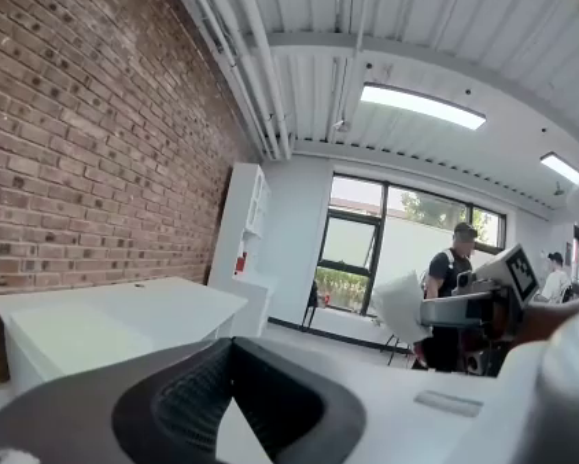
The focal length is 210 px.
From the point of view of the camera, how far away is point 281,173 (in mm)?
3388

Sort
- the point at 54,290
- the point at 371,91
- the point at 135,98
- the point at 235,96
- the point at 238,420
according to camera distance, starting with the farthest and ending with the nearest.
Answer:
the point at 235,96
the point at 371,91
the point at 238,420
the point at 135,98
the point at 54,290

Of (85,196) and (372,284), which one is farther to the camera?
(372,284)

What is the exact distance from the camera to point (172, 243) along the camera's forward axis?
4.252ft

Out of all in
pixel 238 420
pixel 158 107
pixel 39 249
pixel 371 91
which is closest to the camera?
pixel 39 249

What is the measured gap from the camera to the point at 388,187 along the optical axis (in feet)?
12.23

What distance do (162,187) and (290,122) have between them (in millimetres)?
2384

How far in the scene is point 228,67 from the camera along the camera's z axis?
1475mm

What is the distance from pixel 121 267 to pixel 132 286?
5.03 inches

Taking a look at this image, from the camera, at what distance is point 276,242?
10.580ft

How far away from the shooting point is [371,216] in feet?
11.96

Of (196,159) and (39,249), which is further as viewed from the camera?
(196,159)

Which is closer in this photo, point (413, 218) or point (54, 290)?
point (54, 290)

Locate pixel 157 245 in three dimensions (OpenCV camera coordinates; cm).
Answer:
(-83.1, 8.1, 113.2)

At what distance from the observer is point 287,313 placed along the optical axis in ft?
10.15

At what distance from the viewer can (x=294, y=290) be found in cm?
314.0

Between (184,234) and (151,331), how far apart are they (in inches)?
39.45

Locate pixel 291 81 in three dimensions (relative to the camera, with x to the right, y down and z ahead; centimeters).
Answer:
(10.3, -164.9, 205.7)

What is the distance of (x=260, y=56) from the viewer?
142.7cm

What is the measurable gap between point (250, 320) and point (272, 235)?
1.58 meters

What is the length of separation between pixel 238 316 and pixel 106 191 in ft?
5.25

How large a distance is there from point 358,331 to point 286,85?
3.50 meters

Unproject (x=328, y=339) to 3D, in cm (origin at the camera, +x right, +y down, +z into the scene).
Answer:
(65.2, 161.7, 301.8)
